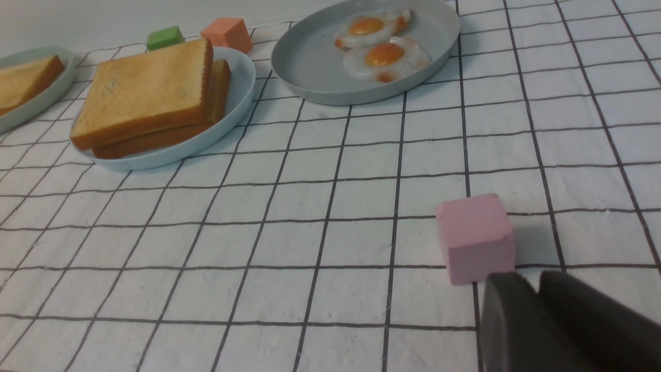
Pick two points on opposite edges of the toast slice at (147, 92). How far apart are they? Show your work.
Physical size ~ 12.1 cm
Edge pixels: (81, 109), (209, 78)
Size in pixels = sqrt((209 - 81)**2 + (109 - 78)**2) = 132 px
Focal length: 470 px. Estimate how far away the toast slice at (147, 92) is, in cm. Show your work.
Depth = focal length * physical size / size in pixels = 470 * 12.1 / 132 = 43.1 cm
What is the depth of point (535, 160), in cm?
32.6
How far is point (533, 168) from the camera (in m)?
0.321
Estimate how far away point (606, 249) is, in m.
0.266
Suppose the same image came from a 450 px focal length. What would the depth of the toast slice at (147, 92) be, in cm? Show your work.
Depth = focal length * physical size / size in pixels = 450 * 12.1 / 132 = 41.2 cm
